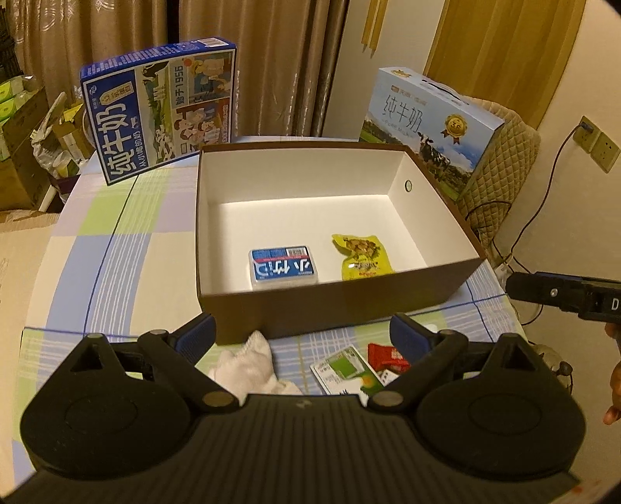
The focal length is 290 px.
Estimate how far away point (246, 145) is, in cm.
39.6
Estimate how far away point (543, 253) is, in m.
0.708
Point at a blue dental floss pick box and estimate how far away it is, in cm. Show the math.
Pixel: (285, 266)
Edge pixels: (250, 270), (314, 265)
Size in pixels = √((314 − 250)² + (270 − 265)²) = 64 px
Actual size ≈ 8.2 cm
Depth = focal length × actual size ÷ size in pixels = 290 × 8.2 ÷ 64 = 37.2 cm
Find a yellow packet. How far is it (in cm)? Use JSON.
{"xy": [367, 259], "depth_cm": 41.4}
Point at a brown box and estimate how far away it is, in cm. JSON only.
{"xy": [262, 195], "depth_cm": 47.5}
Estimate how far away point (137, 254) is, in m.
0.382
